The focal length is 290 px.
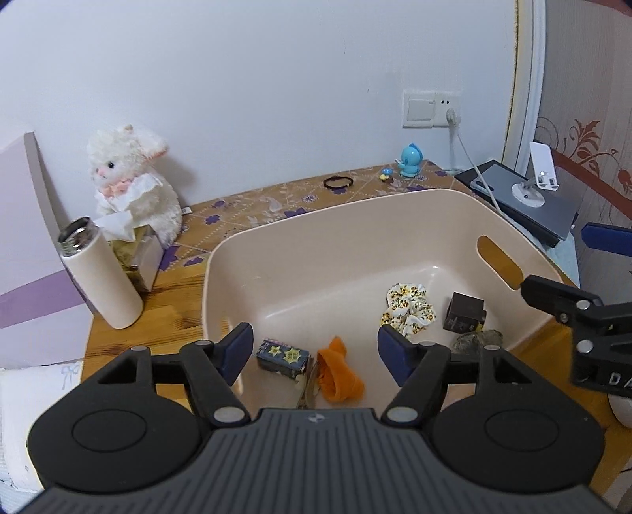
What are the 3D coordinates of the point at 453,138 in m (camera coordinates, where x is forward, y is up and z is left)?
(0.657, 0.307, -0.350)

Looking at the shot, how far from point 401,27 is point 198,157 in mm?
490

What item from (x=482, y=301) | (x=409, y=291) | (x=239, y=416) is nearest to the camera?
(x=239, y=416)

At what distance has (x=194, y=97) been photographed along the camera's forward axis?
43.9cm

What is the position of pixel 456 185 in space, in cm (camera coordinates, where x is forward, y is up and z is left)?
(56.4, 15.4, -29.7)

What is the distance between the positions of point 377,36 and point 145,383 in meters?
0.632

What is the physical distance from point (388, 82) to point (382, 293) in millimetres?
449

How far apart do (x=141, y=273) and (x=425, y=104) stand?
2.141ft

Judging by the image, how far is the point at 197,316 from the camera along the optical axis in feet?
1.153

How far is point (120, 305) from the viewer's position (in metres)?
0.319

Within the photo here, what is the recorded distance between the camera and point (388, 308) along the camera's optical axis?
32.3cm

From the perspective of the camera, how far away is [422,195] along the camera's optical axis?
1.033 feet

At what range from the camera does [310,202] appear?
0.535 m

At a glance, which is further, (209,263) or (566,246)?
(566,246)

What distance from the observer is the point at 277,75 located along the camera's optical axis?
18.16 inches

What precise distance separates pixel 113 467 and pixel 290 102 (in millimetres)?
574

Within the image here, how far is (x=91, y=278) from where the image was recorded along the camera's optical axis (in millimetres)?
274

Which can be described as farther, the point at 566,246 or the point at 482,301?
the point at 566,246

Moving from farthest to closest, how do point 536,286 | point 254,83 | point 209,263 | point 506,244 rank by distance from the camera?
point 254,83 > point 506,244 > point 209,263 > point 536,286

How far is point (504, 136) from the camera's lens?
2.289ft

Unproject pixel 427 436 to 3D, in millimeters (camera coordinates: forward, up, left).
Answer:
(52, -38, -24)

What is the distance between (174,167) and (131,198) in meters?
0.151

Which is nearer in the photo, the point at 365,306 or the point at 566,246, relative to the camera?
the point at 365,306
